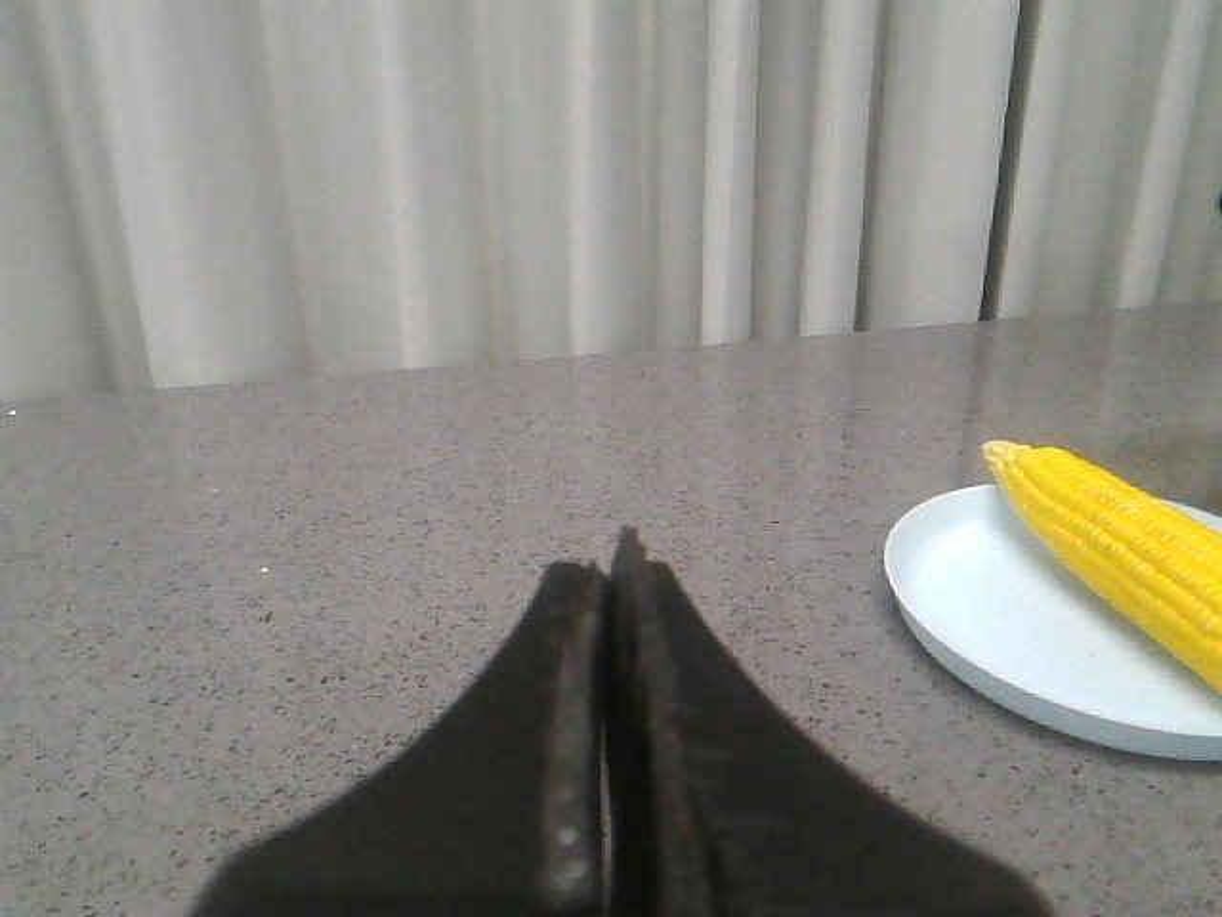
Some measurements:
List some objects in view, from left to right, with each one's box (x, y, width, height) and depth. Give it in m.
1. white curtain: [0, 0, 1222, 399]; 0.652 m
2. white plate: [884, 485, 338, 275]; 0.434 m
3. yellow corn cob: [983, 441, 239, 251]; 0.373 m

